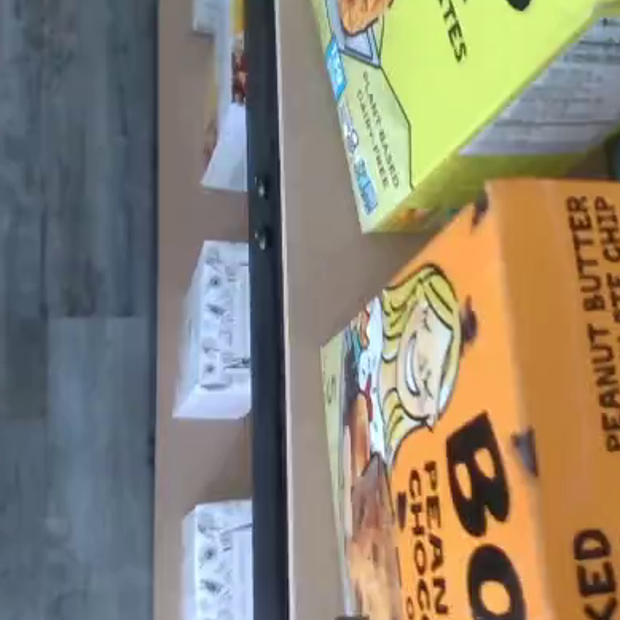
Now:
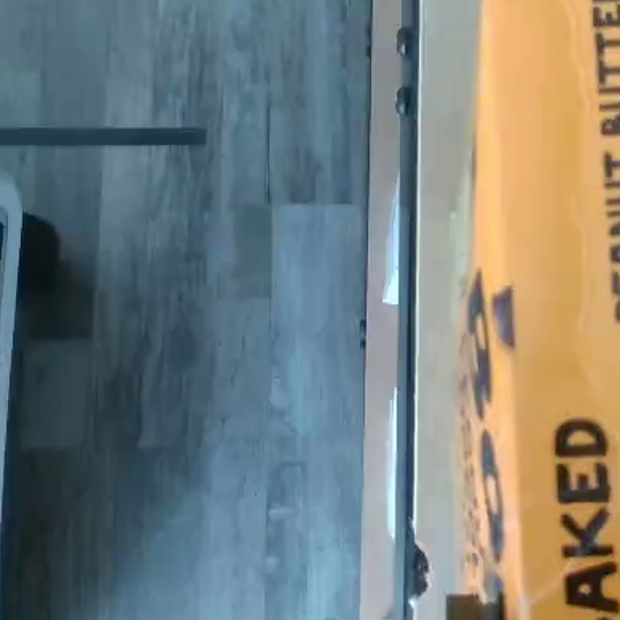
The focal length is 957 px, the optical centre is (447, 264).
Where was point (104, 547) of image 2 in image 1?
out of view
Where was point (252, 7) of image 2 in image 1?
[27, 117]
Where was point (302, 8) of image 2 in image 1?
[81, 120]
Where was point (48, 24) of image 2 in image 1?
out of view
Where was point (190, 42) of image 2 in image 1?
out of view
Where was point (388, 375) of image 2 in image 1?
[180, 491]
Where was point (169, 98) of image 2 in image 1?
out of view
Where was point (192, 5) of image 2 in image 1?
out of view
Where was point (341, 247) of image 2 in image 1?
[125, 361]
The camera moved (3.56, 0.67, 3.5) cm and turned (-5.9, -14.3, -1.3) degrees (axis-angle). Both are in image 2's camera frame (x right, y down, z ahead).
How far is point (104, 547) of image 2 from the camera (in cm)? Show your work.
In image 1: out of view, so can't triangulate
Estimated depth: about 92.5 cm
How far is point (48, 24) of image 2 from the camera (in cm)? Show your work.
In image 1: out of view, so can't triangulate
Estimated depth: about 102.6 cm
